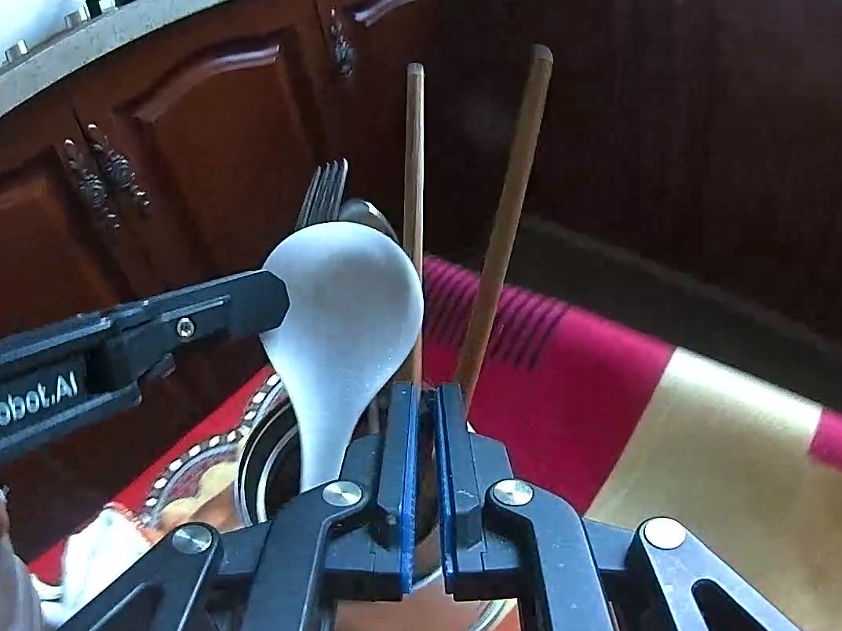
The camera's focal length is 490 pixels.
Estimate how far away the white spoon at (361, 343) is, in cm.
16.3
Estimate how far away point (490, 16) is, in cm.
89.0
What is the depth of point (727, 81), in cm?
63.7
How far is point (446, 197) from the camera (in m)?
1.060
